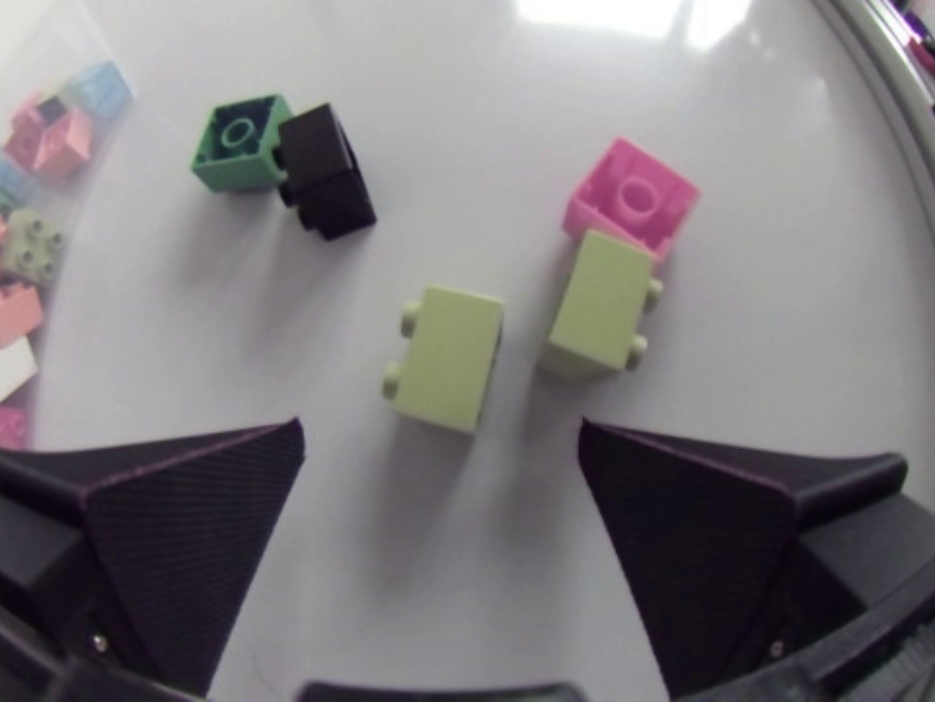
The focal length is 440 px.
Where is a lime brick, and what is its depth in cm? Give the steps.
Pixel: (448, 351)
Edges: (425, 420), (459, 290)
Size in the image = √((459 - 425)² + (420 - 290)²) = 134 px
Actual size ≈ 3.1 cm
Distance from the camera = focal length × actual size / size in the image = 440 × 3.1 / 134 = 10.2 cm
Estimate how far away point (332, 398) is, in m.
0.131
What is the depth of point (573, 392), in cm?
12.4
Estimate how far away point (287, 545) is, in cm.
11.9
